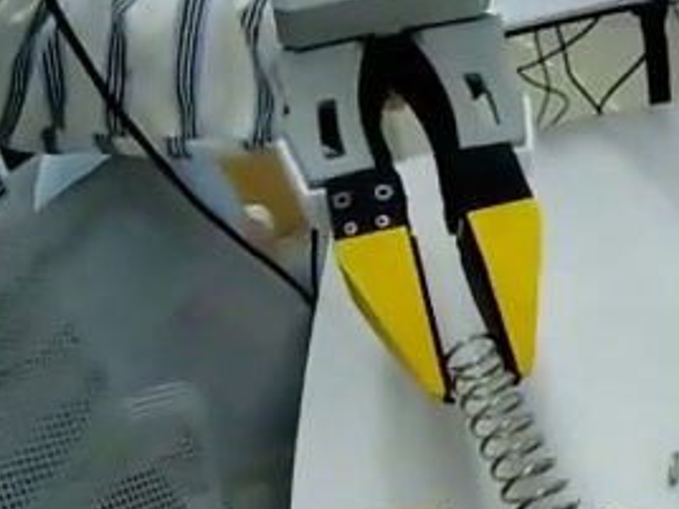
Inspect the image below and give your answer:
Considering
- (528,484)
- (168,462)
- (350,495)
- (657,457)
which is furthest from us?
(168,462)

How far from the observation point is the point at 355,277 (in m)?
0.14

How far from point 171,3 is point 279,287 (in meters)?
0.20

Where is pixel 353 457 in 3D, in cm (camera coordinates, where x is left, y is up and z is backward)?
(-0.3, -10.0, -25.5)

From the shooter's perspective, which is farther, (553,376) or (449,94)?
(553,376)

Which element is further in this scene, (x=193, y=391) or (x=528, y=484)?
(x=193, y=391)

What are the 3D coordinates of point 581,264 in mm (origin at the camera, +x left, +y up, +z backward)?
(-154, -6, -319)

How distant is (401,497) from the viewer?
224 millimetres

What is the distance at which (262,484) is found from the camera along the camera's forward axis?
0.28 m

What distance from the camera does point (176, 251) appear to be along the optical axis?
335 millimetres

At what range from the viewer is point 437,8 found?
0.559 feet

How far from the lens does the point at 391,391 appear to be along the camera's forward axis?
0.29 metres

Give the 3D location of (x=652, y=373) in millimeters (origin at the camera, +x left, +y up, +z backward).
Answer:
(-149, -59, -223)

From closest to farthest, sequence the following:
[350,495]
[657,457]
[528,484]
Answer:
[528,484], [657,457], [350,495]

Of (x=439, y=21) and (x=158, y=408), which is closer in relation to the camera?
(x=439, y=21)

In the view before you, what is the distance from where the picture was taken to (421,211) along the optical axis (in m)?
0.46

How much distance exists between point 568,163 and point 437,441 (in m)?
0.32

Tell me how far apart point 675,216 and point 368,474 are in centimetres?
27.6

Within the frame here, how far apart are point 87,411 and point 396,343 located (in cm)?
18.8

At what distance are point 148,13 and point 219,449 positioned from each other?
24.2 cm

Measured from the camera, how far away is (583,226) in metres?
0.36

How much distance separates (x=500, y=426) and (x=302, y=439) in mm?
183

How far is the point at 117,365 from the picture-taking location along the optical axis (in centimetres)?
27.1
